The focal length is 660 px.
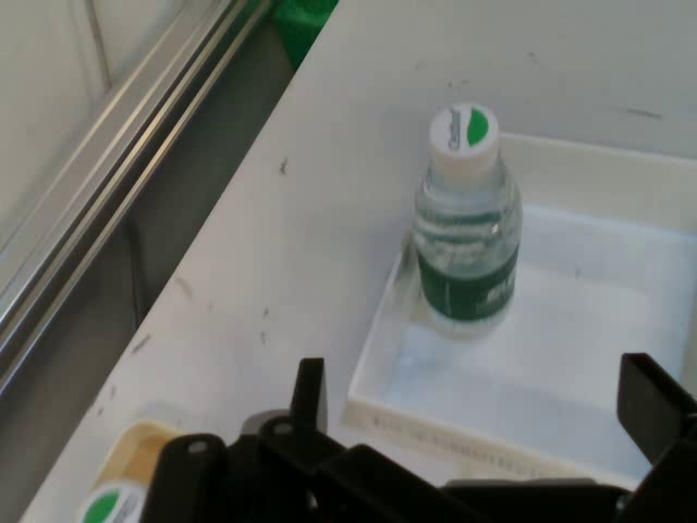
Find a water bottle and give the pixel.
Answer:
(468, 229)

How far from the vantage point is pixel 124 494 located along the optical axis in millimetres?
257

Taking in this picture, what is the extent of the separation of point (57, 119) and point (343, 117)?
0.954 feet

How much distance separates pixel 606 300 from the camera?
45.0 centimetres

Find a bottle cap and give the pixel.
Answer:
(110,508)

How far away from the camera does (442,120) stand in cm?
31.3

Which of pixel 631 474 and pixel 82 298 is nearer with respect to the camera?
pixel 631 474

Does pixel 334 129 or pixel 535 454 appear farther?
pixel 334 129

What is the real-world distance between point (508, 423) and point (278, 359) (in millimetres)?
168

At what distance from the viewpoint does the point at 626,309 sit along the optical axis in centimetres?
44.4

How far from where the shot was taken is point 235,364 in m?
0.488

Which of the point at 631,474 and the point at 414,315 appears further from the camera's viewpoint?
the point at 414,315

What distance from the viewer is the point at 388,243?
1.676 ft

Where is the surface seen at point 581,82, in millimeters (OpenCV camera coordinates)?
(190, -147, 544)

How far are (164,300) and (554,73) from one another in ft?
1.218

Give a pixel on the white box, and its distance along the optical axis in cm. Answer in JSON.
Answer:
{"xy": [376, 365], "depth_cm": 40.9}

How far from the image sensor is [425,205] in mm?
348

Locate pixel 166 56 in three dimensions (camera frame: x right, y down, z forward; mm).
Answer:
(-189, -212, 685)

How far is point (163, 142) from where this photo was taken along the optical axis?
26.73 inches

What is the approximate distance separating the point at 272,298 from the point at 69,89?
32.8cm
